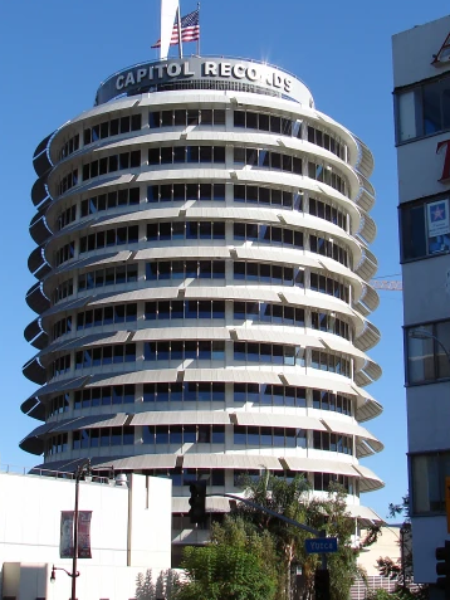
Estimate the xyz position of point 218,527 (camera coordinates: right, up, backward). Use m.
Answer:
(-0.42, -13.78, -70.31)

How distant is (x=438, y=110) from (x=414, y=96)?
1.16 metres

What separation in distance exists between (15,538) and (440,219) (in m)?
34.4

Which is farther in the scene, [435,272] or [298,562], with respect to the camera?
[298,562]

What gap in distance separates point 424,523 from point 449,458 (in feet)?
7.39

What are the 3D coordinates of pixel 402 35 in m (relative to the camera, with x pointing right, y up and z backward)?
(6.41, 9.51, -41.23)

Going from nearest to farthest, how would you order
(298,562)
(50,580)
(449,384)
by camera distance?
(449,384), (50,580), (298,562)

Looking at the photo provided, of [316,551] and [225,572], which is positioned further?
[225,572]

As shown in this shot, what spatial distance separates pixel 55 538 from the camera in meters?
66.1

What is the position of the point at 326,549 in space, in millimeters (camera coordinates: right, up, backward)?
(3200, -7868, -36770)

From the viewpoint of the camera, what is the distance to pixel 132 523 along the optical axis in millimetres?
71620

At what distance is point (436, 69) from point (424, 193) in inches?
173

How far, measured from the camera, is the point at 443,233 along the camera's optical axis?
3851 cm

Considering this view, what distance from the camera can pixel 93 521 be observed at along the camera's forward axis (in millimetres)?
68123

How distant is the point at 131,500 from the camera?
7194cm

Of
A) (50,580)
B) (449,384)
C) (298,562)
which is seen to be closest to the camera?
(449,384)

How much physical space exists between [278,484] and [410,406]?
36.0 m

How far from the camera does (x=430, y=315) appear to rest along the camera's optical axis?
38.0 m

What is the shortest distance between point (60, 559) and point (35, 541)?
5.61 feet

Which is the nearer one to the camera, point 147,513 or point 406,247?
point 406,247

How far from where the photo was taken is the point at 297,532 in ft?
236

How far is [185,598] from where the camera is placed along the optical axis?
64.4 metres

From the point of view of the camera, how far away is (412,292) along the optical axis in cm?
3888
